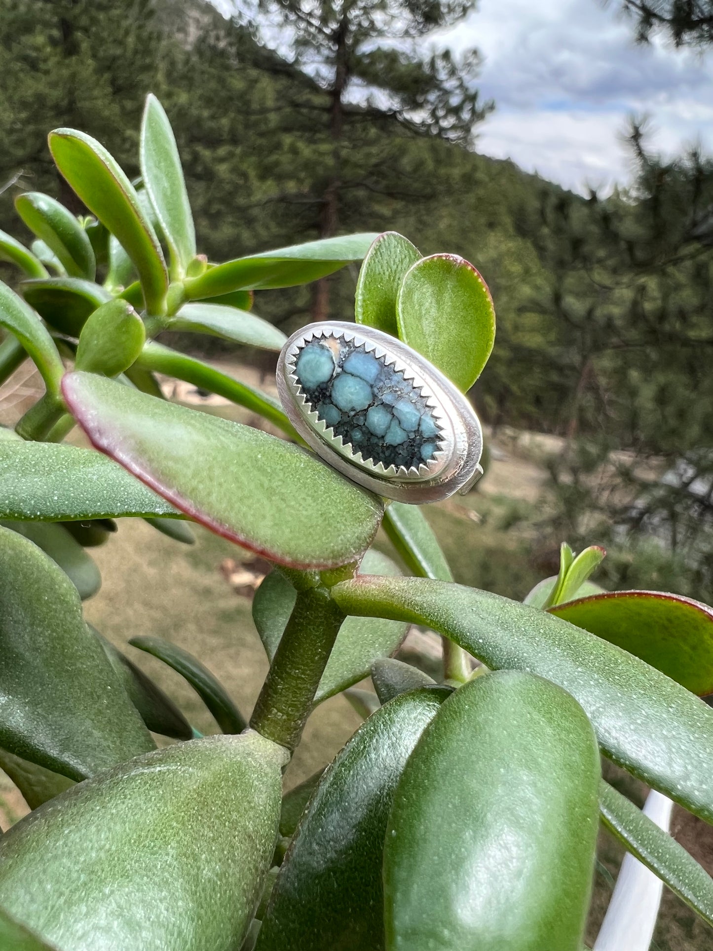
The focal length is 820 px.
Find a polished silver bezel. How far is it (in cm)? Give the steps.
Position in the image: (436, 397)
Endpoints: (282, 347), (474, 478)
Size in the image = √((474 - 282)² + (478 - 347)²) = 232 px
True size ≈ 2.7 cm
Depth = focal length × true size / size in the image = 820 × 2.7 / 232 = 9.5 cm
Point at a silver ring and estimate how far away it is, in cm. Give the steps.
Position in the image: (379, 412)
Endpoints: (286, 343), (474, 480)
Size in the image = √((474 - 286)² + (480 - 343)²) = 233 px
True size ≈ 2.7 cm
Depth = focal length × true size / size in the image = 820 × 2.7 / 233 = 9.5 cm
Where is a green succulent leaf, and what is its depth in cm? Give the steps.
Position in the image: (240, 470)
Endpoints: (63, 390), (368, 544)
Size in the image = √((368 - 63)² + (544 - 390)²) = 342 px
True size ≈ 3.3 cm
Depth = focal length × true size / size in the image = 820 × 3.3 / 342 = 7.9 cm
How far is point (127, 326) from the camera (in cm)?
12.3
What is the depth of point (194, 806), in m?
0.085
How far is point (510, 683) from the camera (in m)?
0.078
